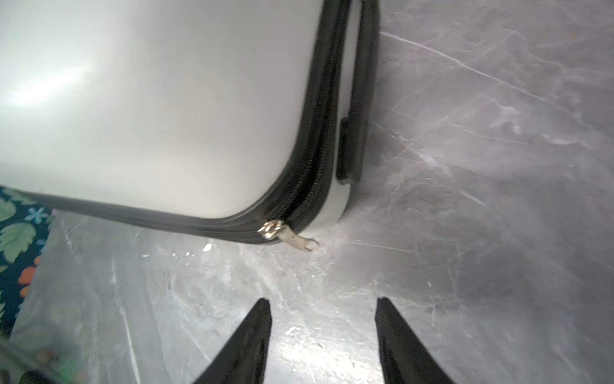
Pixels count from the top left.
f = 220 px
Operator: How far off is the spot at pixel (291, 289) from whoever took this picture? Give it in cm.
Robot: 22.0
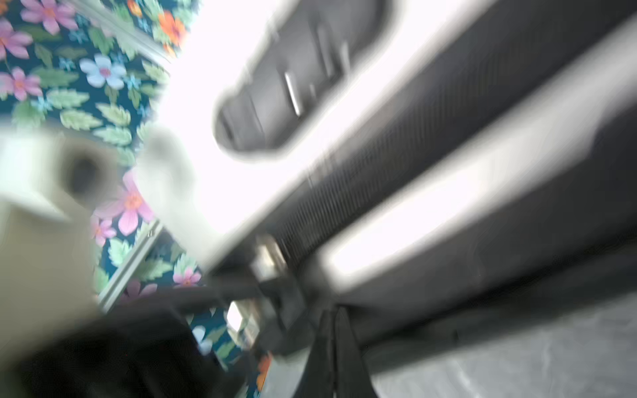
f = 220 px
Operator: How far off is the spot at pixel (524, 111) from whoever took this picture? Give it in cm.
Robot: 7.1
